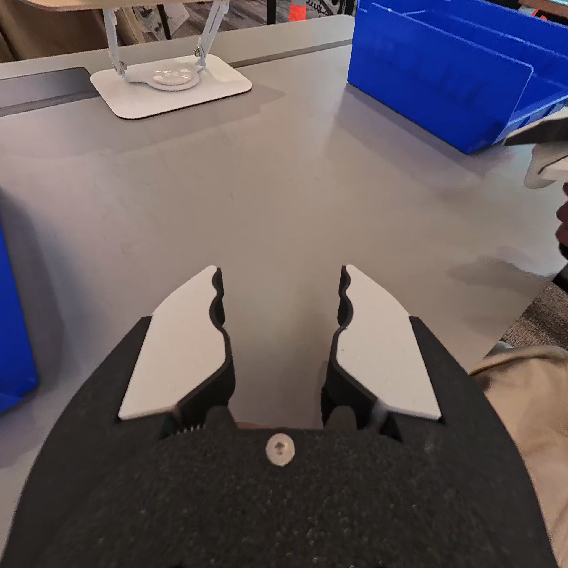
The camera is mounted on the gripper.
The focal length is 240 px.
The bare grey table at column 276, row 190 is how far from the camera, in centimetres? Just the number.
28.4
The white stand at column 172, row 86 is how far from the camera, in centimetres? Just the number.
37.7
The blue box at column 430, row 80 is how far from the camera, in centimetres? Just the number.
33.2
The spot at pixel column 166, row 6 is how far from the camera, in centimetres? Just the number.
162.1
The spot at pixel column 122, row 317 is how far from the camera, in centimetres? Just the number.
19.4
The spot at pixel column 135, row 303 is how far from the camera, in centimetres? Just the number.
20.1
